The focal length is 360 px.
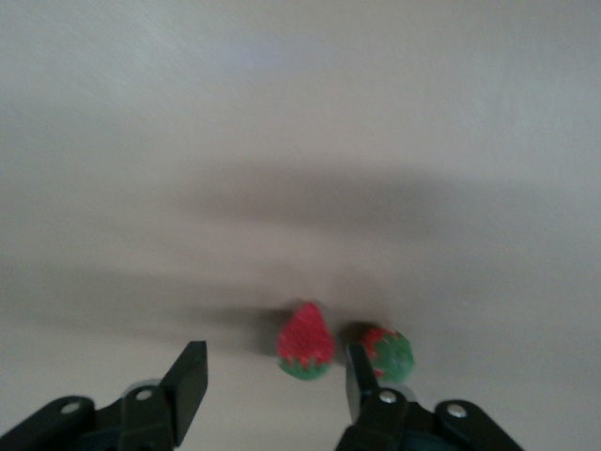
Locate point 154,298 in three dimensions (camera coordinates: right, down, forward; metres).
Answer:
(-0.083, 0.040, 0.202)

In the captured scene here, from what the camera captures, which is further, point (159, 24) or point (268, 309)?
point (268, 309)

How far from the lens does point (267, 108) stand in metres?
0.177

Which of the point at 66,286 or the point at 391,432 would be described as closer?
the point at 391,432

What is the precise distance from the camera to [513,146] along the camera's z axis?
0.633ft

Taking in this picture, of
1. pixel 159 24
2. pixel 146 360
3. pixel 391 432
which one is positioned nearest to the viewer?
pixel 391 432

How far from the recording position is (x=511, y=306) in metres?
0.223

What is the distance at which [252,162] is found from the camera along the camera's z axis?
0.184 m

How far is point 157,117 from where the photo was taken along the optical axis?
0.572ft

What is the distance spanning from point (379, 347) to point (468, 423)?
0.348ft

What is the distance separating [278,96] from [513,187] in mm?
137

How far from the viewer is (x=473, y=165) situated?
194 mm

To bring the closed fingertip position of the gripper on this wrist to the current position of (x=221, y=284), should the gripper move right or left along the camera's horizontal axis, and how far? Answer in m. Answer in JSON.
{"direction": "left", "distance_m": 0.035}

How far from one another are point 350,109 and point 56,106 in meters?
0.140

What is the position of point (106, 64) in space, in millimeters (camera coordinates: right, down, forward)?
(-90, -75, 166)

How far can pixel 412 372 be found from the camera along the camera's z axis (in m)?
0.232

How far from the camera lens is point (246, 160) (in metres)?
0.184

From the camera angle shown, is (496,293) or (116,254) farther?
(496,293)

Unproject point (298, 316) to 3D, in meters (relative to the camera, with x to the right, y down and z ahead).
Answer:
(-0.003, 0.050, 0.204)

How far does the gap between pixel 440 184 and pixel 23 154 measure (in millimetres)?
211

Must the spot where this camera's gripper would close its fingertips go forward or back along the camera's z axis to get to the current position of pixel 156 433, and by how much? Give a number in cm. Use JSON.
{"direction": "back", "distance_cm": 7.3}

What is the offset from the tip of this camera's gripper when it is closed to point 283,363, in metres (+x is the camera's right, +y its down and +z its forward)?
(0.000, 0.014, 0.034)

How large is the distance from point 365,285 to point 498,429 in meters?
0.116

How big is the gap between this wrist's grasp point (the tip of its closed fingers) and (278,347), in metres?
0.039

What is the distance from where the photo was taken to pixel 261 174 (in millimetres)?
186

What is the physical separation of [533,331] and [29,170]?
301 millimetres

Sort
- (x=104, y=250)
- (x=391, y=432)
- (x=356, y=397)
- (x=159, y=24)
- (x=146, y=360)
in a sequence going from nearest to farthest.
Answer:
(x=391, y=432)
(x=356, y=397)
(x=159, y=24)
(x=104, y=250)
(x=146, y=360)
